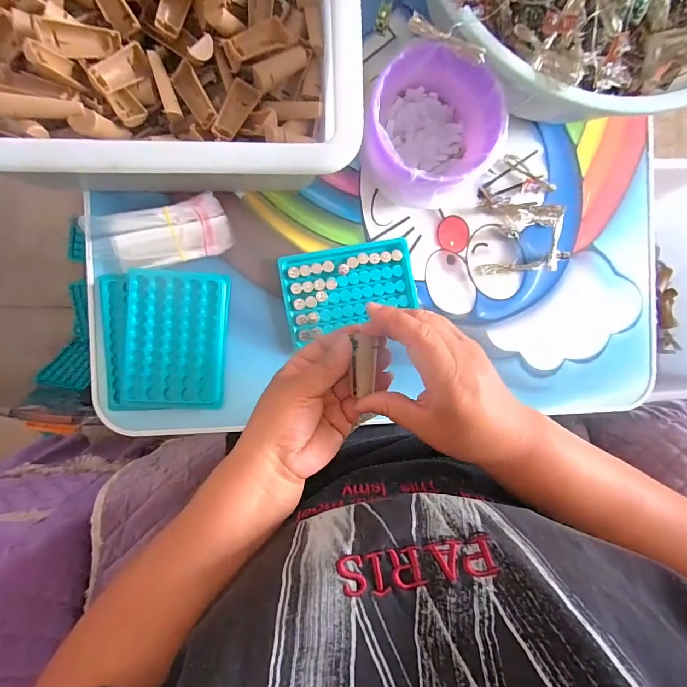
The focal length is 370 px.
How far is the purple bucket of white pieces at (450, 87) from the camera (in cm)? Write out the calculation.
Edge pixels: (432, 39), (432, 208)
Actual size ≈ 15.3 cm
Size in pixels = 208 − 39 = 169 px
Distance from the camera = focal length × actual size / size in pixels = 370 × 15.3 / 169 = 33.5 cm
